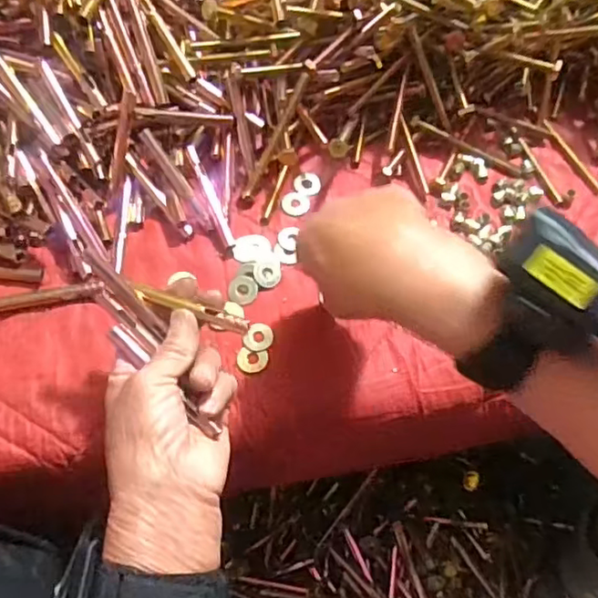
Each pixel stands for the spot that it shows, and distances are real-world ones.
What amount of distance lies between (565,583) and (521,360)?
590 millimetres

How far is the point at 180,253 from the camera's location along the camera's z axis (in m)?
0.454

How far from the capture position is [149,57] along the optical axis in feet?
1.493

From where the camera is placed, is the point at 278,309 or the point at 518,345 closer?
the point at 518,345

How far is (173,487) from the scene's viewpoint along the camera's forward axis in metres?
0.304

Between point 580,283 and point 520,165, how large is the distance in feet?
0.982

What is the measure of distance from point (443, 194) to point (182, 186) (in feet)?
0.681

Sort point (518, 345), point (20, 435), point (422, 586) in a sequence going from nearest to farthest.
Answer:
point (518, 345), point (20, 435), point (422, 586)

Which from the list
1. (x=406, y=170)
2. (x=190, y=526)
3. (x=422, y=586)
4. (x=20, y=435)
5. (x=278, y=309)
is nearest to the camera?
(x=190, y=526)

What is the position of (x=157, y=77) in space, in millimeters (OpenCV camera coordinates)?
(-108, -168, 456)

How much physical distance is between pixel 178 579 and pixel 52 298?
0.742ft

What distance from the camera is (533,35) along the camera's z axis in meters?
0.452

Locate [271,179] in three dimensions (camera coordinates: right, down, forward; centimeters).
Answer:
(-2.3, -9.7, 48.9)

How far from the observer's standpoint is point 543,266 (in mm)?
245

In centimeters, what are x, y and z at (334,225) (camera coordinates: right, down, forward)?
(1.9, -4.0, 33.0)

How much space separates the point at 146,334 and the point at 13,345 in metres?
0.116

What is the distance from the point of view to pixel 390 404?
1.368ft

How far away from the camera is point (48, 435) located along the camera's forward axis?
389 millimetres

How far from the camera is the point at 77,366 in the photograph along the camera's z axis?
1.342ft

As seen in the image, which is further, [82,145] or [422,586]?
[422,586]

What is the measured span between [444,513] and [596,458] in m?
0.402

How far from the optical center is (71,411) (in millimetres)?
397

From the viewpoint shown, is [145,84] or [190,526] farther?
[145,84]
